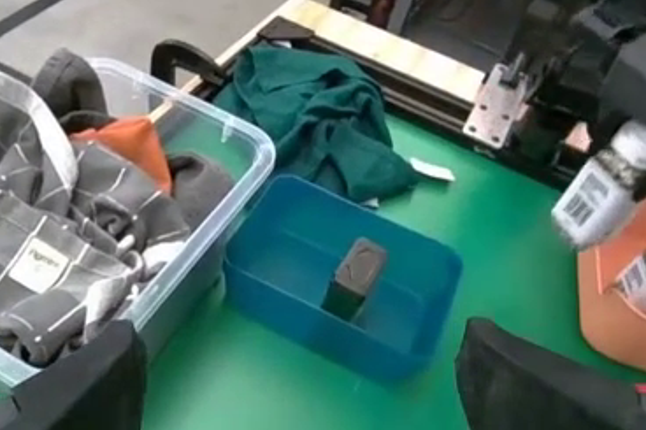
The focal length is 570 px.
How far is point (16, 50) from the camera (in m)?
2.118
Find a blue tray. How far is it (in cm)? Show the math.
Location: (287, 248)
Opposite edges: (308, 347), (370, 211)
Size in pixels = √((370 - 308)² + (347 - 211)²) = 149 px
Actual size ≈ 13.7 cm
Depth = focal length · actual size / size in pixels = 570 · 13.7 / 149 = 52.4 cm
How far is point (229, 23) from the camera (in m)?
2.422
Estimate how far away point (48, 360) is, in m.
0.318
